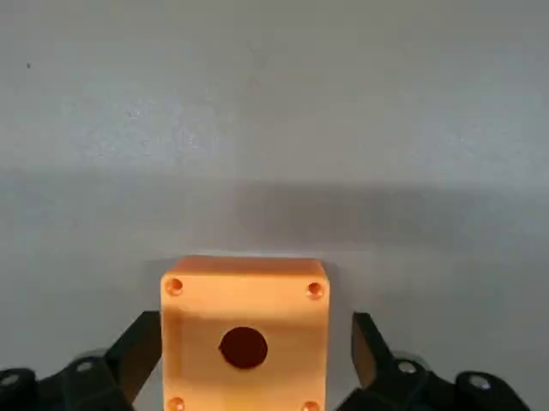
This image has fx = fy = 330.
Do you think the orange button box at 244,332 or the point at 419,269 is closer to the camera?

the orange button box at 244,332

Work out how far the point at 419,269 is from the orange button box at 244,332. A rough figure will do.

10 cm

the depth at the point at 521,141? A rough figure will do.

18 cm

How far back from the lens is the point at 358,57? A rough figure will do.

17 cm

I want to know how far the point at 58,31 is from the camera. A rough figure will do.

17 cm

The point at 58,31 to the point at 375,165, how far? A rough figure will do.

18 cm

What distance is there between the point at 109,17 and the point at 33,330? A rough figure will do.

18 cm

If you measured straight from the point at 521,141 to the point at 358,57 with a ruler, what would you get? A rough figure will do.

10 cm

